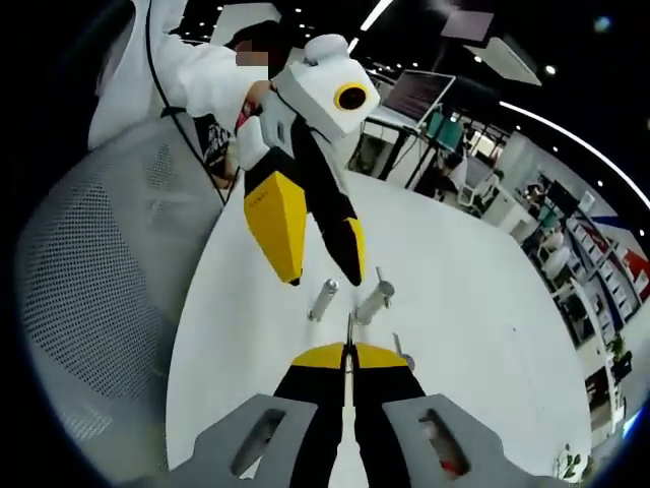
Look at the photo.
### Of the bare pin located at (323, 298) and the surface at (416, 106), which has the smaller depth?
Should be the bare pin located at (323, 298).

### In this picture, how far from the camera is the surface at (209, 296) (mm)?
It's 201 mm away.

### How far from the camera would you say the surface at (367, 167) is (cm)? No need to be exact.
About 246 cm from the camera.

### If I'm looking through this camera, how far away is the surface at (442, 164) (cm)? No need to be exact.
The camera is 204 cm from the surface at (442, 164).

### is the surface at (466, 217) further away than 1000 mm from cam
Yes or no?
no

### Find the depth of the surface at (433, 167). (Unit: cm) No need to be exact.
The surface at (433, 167) sits about 207 cm away.

